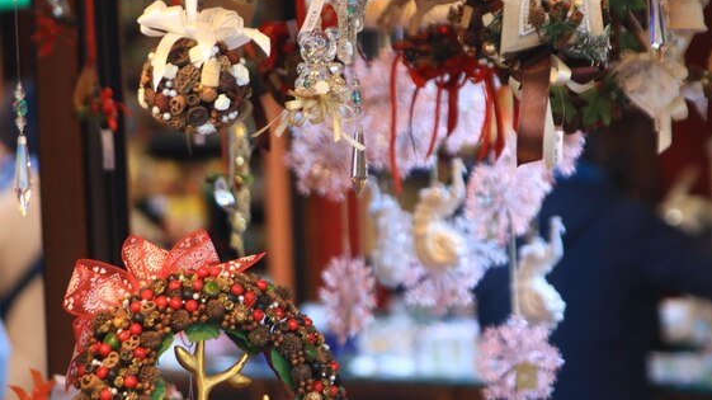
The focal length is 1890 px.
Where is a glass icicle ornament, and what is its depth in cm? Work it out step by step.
Position in the image: (22, 154)
Endpoints: (19, 83), (24, 215)
Span in pixels = √((24 - 19)² + (215 - 83)²) = 132 px
Actual span ≈ 10.7 cm
Distance from the camera = focal length · actual span / span in pixels = 1890 · 10.7 / 132 = 153.2 cm
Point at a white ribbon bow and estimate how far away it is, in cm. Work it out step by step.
Position in the image: (194, 31)
Endpoints: (141, 32), (269, 40)
Span in pixels = √((269 - 141)² + (40 - 32)²) = 128 px
Actual span ≈ 9.8 cm
Distance from the camera = focal length · actual span / span in pixels = 1890 · 9.8 / 128 = 144.7 cm
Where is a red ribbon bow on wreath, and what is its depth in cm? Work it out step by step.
Position in the image: (137, 276)
Endpoints: (66, 309), (262, 253)
Span in pixels = √((262 - 66)² + (309 - 253)²) = 204 px
Actual span ≈ 15.8 cm
Distance from the camera = focal length · actual span / span in pixels = 1890 · 15.8 / 204 = 146.4 cm
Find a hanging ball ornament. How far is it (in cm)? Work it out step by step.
Position in the image: (197, 89)
Endpoints: (138, 92), (249, 86)
Span in pixels = √((249 - 138)² + (92 - 86)²) = 111 px
Actual span ≈ 8.4 cm
Distance from the camera = focal length · actual span / span in pixels = 1890 · 8.4 / 111 = 143.0 cm
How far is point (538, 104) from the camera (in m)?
1.430
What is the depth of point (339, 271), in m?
2.012
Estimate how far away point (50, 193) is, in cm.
176.9
